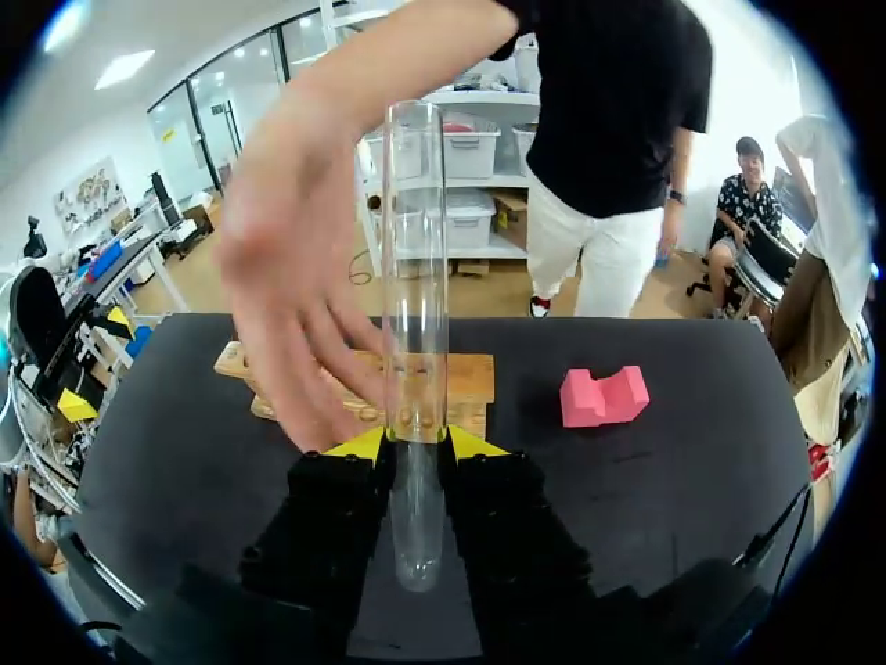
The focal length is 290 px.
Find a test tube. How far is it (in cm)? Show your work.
Position in the image: (413, 201)
Edges: (386, 346), (447, 346)
Size in the image = 447 - 386 = 61 px
Real size ≈ 2.0 cm
Depth = focal length * real size / size in the image = 290 * 2.0 / 61 = 9.5 cm
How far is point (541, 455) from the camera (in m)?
0.22
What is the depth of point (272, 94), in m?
2.38
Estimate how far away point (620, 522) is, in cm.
16.1
